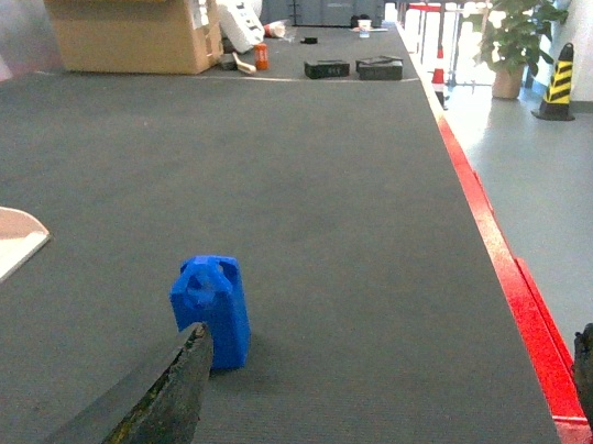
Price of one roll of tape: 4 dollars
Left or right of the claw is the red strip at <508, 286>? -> Right, as far as I can tell.
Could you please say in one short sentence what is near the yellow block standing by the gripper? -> The block standing by the gripper is blue, not yellow.
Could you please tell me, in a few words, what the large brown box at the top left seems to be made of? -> It seems to be cardboard.
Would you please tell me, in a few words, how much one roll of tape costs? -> 4 dollars
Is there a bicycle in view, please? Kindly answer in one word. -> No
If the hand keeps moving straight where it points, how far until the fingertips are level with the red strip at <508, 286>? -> Approximately 30.8 cm.
